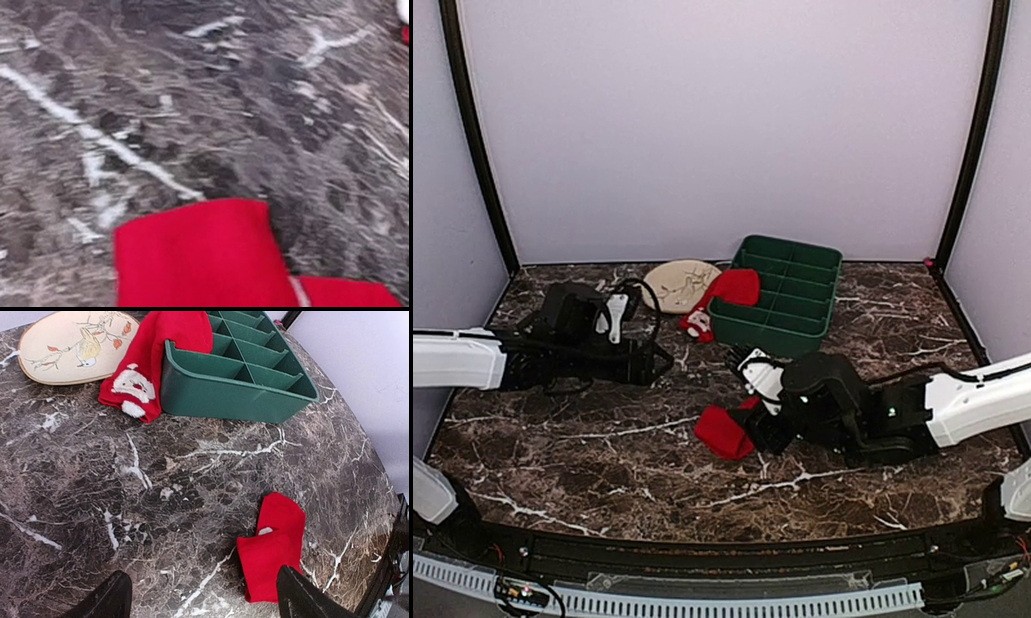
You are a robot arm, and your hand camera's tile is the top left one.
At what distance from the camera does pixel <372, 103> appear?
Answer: approx. 11.7 inches
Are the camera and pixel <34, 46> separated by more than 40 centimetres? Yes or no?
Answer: no
